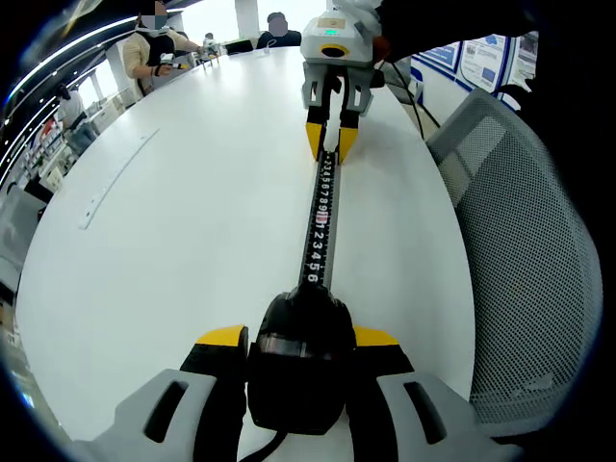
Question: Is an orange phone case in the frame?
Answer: no

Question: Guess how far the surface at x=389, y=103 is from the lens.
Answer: 39.3cm

